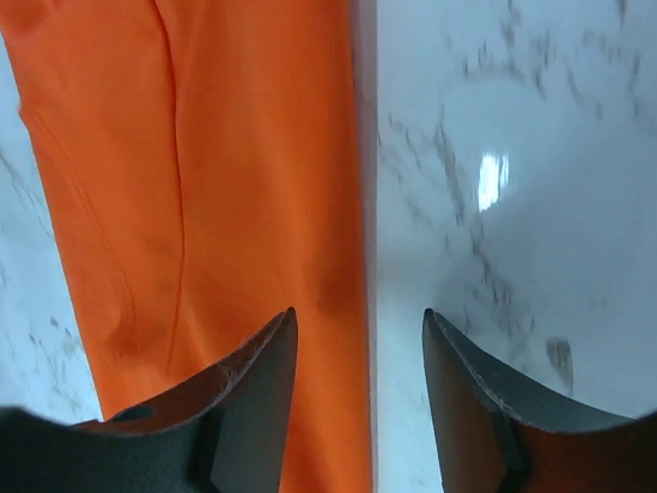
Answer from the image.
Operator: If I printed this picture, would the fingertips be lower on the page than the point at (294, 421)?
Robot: no
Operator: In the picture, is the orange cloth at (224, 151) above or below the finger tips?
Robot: above
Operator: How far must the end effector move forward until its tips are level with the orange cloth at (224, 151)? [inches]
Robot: 2.4 inches
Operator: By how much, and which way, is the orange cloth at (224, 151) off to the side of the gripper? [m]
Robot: left by 0.050 meters
